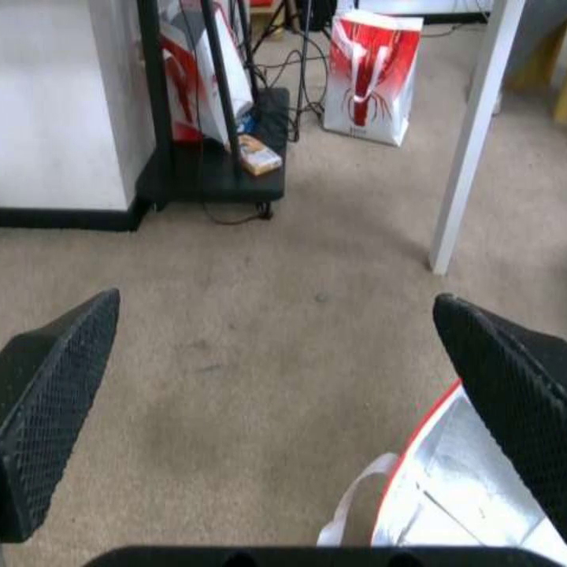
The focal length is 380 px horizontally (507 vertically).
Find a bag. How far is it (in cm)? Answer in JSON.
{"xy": [373, 48], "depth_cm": 123.4}
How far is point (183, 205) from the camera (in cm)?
112.4
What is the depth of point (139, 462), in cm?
61.8
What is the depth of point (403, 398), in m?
0.68
